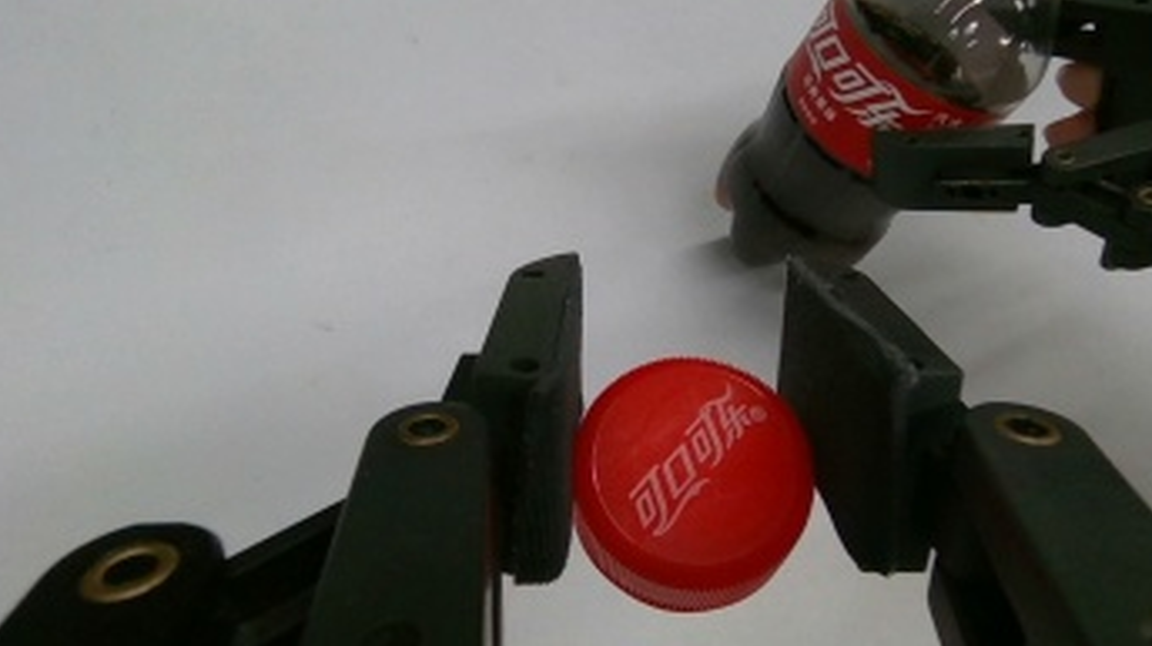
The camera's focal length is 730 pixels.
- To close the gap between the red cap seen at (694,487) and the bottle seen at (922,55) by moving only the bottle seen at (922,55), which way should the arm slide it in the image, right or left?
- Left
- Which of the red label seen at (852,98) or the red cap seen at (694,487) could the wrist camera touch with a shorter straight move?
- The red cap
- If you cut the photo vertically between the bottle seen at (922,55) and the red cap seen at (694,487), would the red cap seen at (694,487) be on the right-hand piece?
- No
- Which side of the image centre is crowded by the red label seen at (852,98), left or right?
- Right
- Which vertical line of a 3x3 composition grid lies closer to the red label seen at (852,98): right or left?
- Right
